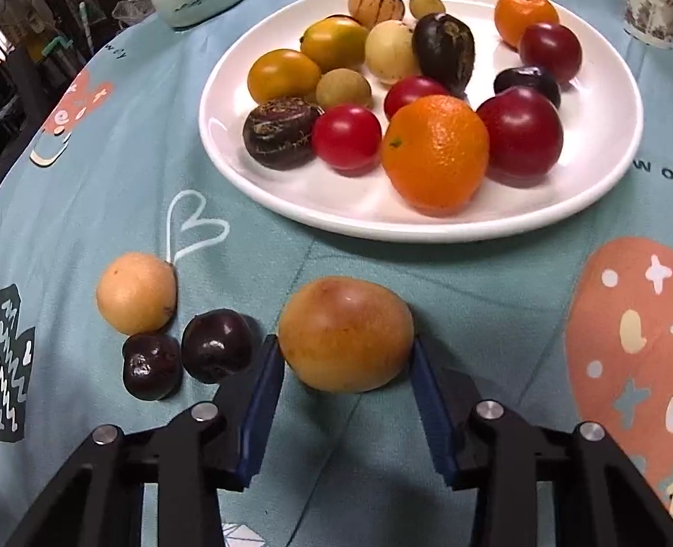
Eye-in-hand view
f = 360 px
### Check the photo: how much farther is the round tan fruit at pixel column 137, row 293 than the oval yellow-orange fruit at pixel column 346, row 334 (cm)? No need to be exact. Tell me briefly.
Around 4cm deeper.

### Is the point at column 476, row 459 or the white oval plate at pixel column 608, row 166 the nearer one? Tell me briefly.
The point at column 476, row 459 is the nearer one.

### Can you tell how much farther the camera is from the point at column 168, row 54 than from the point at column 627, row 159 (cm)? No need to be exact. Tell me briefly.
About 20cm.

### how far away is the point at column 204, row 419 from the camera in this shot
[cm] No need to be exact. Tell me briefly.
Estimated at 8cm.

### Please compare the point at column 56, row 185 and the point at column 581, row 92 and say which is nearer to the camera. Tell me briefly.
The point at column 581, row 92, I think.

